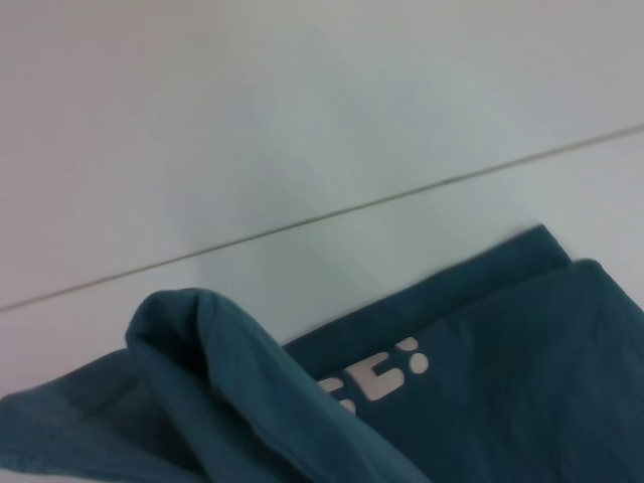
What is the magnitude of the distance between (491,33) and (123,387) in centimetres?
50.2

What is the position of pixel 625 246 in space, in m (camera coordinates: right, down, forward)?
(0.262, 0.000, 0.524)

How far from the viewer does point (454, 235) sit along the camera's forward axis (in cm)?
49.8

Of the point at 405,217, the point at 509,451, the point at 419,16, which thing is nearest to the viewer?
the point at 509,451

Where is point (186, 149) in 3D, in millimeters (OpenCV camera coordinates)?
(-103, -78, 495)

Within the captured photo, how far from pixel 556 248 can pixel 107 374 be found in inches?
14.11

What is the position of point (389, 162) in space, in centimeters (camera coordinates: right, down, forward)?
(6.4, -7.2, 52.6)

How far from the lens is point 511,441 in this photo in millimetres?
413

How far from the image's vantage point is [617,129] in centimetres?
60.0

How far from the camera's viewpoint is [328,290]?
45.2cm

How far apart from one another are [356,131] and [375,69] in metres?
0.08

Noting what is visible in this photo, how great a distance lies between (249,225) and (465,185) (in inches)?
7.58

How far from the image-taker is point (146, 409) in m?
0.38

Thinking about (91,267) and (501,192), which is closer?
(91,267)

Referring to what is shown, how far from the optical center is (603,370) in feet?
1.45

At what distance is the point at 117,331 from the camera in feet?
1.34

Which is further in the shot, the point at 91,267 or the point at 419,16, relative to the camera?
the point at 419,16

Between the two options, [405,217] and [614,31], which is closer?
[405,217]

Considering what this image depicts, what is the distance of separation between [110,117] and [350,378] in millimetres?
283

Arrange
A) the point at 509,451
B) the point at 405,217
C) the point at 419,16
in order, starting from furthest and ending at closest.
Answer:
the point at 419,16 → the point at 405,217 → the point at 509,451

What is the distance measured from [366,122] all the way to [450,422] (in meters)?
0.27

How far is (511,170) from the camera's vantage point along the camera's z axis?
1.794 feet

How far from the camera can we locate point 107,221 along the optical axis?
449mm
